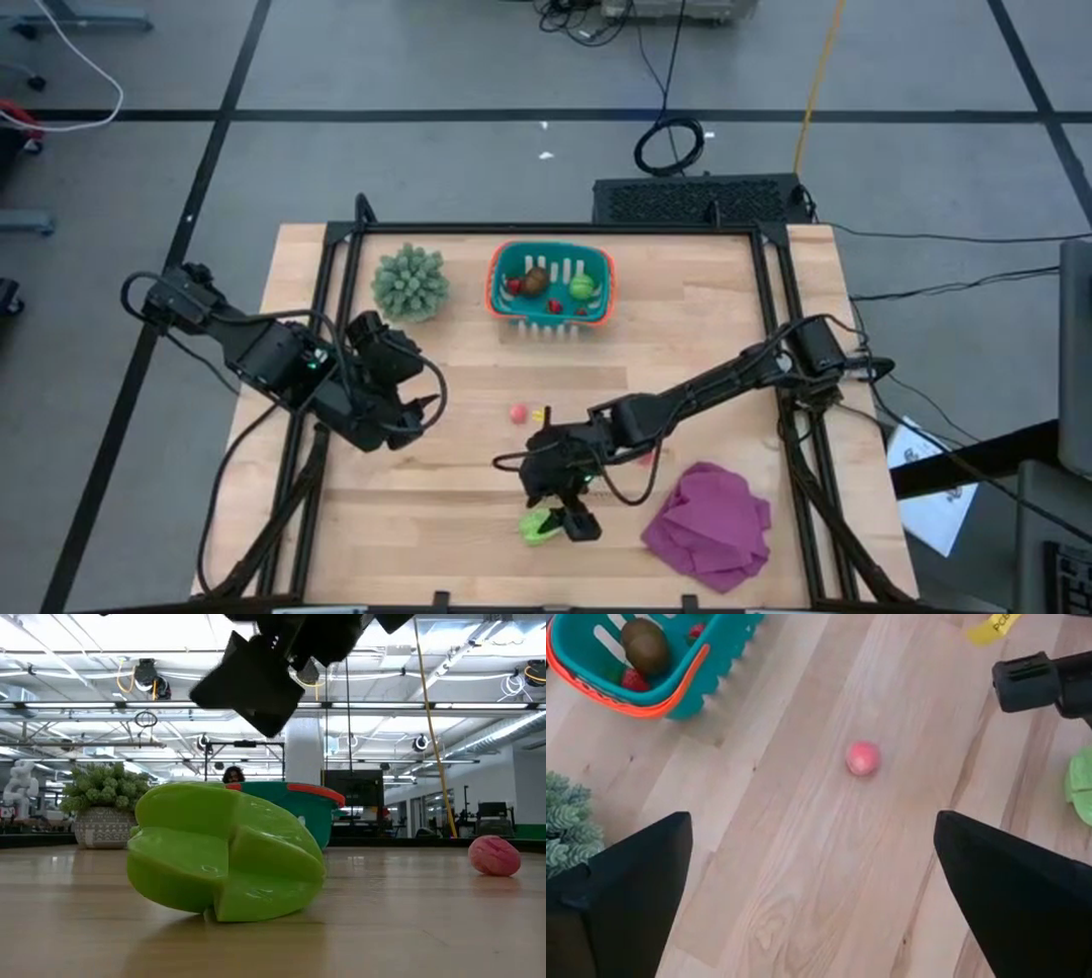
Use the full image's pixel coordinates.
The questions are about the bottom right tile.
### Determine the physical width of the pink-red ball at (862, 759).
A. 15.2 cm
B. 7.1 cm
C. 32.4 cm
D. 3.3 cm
D

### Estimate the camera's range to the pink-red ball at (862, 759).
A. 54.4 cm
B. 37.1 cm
B

